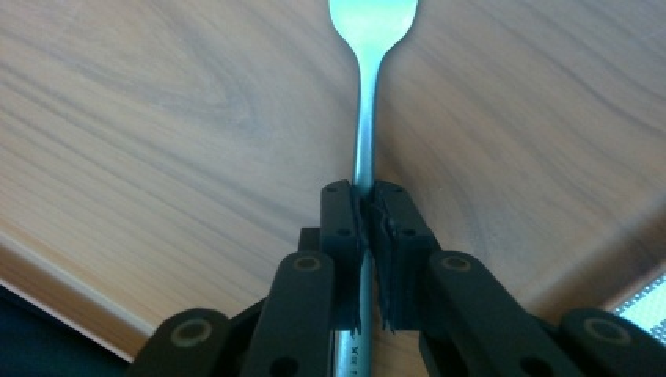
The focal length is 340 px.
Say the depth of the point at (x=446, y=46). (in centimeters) approx. 9.6 cm
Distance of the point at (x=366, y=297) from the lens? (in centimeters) approx. 9.7 cm
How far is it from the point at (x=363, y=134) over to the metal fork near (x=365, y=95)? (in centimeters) approx. 1.2 cm
